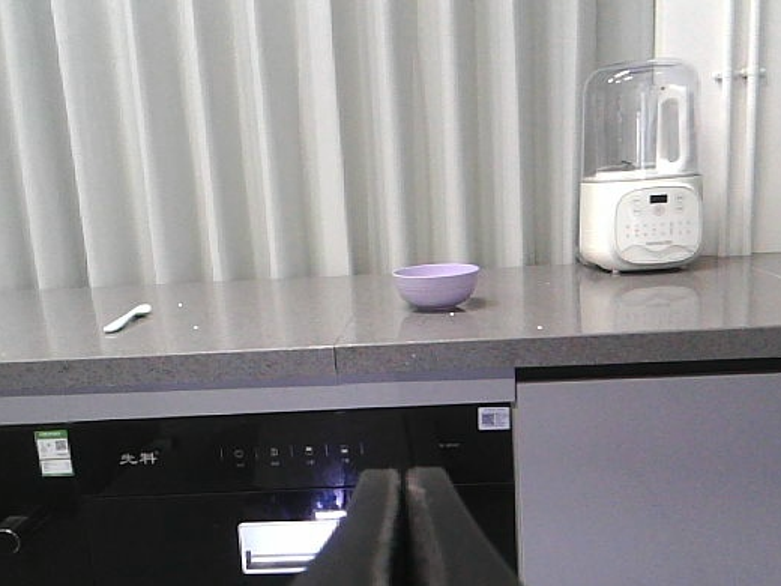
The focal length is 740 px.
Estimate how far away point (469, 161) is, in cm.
150.7
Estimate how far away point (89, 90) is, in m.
1.539
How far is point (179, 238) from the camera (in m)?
1.598
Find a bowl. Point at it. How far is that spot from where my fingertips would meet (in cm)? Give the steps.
Where the fingertips would meet: pixel (406, 523), depth ≈ 12.0 cm
Bowl: pixel (433, 286), depth ≈ 107.8 cm
Forward = object depth - fingertip depth = 107.8 - 12.0 = 95.8 cm
Right of the fingertips ≈ 3.9 cm
Down from the fingertips ≈ -10.3 cm
Distance = sqrt(forward^2 + right^2 + down^2) = sqrt(95.8^2 + 3.9^2 + (-10.3)^2) = 96.4 cm
